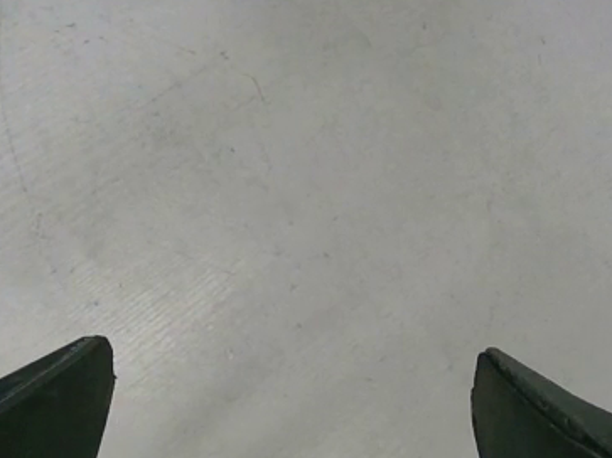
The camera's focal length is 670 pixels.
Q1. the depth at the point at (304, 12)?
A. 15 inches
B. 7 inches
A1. A

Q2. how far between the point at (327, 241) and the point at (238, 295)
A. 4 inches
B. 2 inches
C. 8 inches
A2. B

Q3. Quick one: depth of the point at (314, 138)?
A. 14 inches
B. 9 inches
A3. A

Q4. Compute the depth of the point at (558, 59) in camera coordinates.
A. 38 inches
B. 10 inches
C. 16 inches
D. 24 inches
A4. C

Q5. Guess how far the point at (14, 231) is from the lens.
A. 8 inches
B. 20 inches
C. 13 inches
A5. C

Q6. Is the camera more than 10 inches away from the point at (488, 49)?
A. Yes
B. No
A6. A

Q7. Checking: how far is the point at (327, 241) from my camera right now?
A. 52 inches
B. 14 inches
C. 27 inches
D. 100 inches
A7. B

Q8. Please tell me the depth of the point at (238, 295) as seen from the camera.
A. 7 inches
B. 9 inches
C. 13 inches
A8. C

